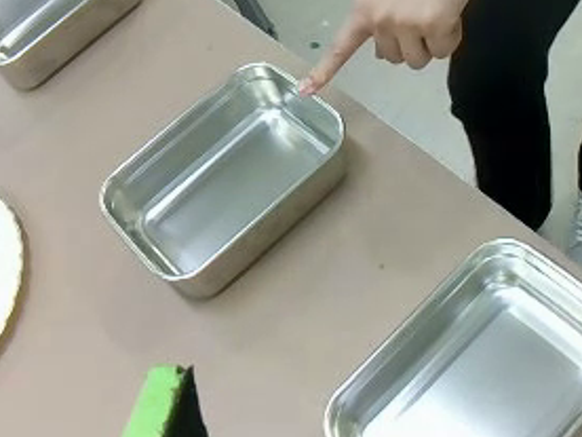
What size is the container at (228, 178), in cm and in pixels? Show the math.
Actual size ~ 19.1 cm
Edge pixels: (140, 255), (317, 98)
Size in pixels = sqrt((317 - 140)**2 + (255 - 98)**2) = 237 px
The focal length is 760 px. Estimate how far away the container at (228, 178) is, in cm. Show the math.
Depth = focal length * actual size / size in pixels = 760 * 19.1 / 237 = 61.2 cm
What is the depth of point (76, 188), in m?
0.659
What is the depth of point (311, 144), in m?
0.633
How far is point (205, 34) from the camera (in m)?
0.732
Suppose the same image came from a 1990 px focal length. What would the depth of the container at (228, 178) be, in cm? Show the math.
Depth = focal length * actual size / size in pixels = 1990 * 19.1 / 237 = 160.4 cm
